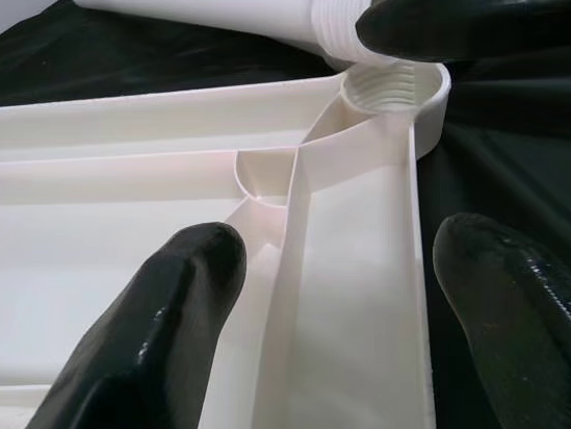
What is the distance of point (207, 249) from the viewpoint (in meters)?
0.085

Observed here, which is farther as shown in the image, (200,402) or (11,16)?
(11,16)

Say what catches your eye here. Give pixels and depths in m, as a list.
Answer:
- threaded socket (397,86): 0.230 m

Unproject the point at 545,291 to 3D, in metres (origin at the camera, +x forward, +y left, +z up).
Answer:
(0.064, -0.040, -0.012)

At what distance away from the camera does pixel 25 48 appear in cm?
53.5

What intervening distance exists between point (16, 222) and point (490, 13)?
0.289 m

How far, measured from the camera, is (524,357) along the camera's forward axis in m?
0.067

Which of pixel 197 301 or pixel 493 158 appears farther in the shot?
pixel 493 158

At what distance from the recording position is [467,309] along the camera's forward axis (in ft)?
0.282

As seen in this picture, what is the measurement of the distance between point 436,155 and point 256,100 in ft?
0.391

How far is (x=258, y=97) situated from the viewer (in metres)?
0.249

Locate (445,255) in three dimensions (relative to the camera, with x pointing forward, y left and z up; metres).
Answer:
(0.096, -0.037, -0.009)

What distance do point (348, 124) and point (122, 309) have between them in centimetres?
19.8

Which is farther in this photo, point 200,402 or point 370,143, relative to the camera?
point 370,143

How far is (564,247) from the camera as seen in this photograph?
0.209 metres

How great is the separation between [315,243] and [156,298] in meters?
0.148

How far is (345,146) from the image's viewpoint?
0.732ft

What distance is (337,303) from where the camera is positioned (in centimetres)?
18.7
